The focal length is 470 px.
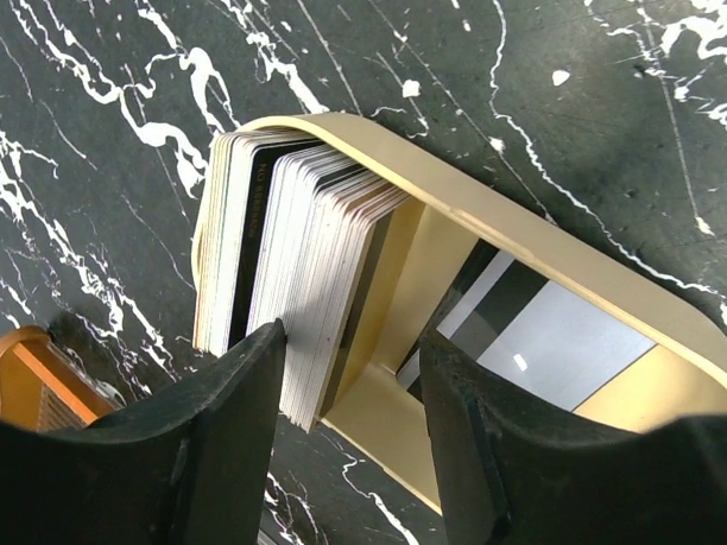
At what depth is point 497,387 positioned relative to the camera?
0.093 meters

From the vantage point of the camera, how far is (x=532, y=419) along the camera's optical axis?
0.248ft

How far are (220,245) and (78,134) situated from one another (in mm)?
170

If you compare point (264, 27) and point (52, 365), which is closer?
point (264, 27)

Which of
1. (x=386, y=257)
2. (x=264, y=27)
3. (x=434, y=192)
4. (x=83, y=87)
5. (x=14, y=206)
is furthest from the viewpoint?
(x=14, y=206)

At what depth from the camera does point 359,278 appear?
0.139 metres

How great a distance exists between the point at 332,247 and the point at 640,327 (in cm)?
8.2

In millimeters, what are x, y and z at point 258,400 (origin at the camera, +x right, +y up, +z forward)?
(-26, -31, 112)

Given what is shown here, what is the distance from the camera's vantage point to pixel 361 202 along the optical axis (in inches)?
5.24

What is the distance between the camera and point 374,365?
20.8cm

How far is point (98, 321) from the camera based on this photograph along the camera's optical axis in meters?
0.324

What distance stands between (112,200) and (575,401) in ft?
0.854

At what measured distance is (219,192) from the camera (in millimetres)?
149

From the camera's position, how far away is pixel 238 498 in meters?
0.094

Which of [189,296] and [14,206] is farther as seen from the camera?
[14,206]

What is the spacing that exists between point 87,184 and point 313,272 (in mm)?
207

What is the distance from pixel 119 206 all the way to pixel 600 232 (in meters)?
0.248

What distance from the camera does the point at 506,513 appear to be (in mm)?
64

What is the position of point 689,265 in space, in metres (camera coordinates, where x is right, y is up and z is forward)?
(0.100, 0.002, 0.142)

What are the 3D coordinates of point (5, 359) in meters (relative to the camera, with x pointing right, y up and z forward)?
(-0.264, -0.064, 0.335)

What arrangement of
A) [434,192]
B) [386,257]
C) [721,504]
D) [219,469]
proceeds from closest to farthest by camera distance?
[721,504] → [219,469] → [434,192] → [386,257]

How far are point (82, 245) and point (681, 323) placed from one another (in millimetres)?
322

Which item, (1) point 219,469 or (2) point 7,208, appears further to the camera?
(2) point 7,208
